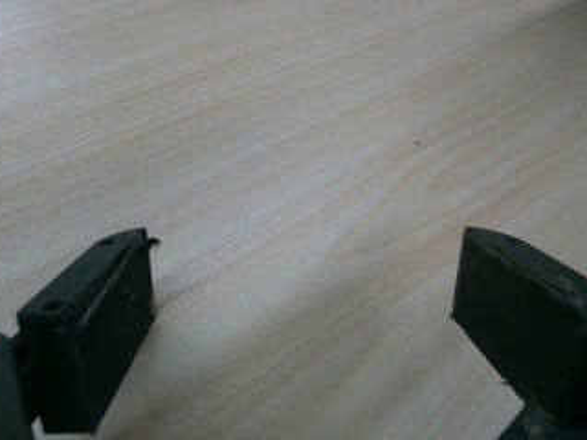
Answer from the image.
For this photo, is the spot at <166, 341> or the spot at <301, 151> closer to the camera?
The spot at <166, 341>.
The spot at <17, 74> to the spot at <301, 151>, how far? In inches, please.
Around 3.9 in.
Depth estimate for the spot at <465, 176>, please. In inches, please.
Around 6.1 in.
Find the distance between the spot at <140, 37> and the camera. In inches, please.
Around 5.8 in.
For this image, determine the depth of the spot at <17, 74>. In inches, please.
Around 5.1 in.
Distance of the spot at <444, 176> from the lens? In inches, please.
Around 6.0 in.
Looking at this photo, what's the depth of the spot at <261, 164>? In inches, please.
Around 5.4 in.
